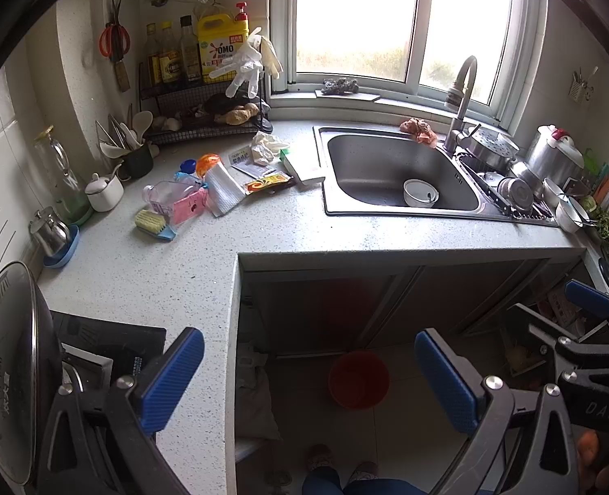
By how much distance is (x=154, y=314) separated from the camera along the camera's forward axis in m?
0.316

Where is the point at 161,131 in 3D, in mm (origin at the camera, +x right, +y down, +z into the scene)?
(-430, -353, 598)

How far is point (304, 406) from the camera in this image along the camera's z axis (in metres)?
0.846

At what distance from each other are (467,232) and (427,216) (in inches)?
3.75

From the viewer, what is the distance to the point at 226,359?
11.19 inches

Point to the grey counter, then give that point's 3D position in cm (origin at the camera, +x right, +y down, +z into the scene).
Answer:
[190, 259], at (-19.0, 2.0, 38.2)

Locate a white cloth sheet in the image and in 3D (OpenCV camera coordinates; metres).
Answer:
[222,188], at (-0.160, -0.115, 0.453)

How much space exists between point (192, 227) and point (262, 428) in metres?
0.708

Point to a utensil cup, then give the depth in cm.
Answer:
[134,157], 50.2 cm

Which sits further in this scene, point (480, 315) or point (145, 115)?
point (480, 315)

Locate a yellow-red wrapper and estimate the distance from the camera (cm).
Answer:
[265,182], 49.3 cm

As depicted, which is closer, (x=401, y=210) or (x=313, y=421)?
(x=401, y=210)

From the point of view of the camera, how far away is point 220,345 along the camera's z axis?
0.294 m

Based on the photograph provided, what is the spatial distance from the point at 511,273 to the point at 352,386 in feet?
2.210

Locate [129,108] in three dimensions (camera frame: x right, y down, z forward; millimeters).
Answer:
(-502, -404, 495)

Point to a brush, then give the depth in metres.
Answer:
[153, 224], 0.398 metres

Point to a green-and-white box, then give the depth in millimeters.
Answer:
(301, 168), 506 millimeters

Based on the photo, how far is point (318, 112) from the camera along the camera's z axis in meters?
0.729

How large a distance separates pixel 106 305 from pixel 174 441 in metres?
0.253

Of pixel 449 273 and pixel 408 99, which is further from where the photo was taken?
pixel 408 99

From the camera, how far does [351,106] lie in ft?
2.346

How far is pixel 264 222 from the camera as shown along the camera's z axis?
1.429 ft

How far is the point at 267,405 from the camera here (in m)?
0.744
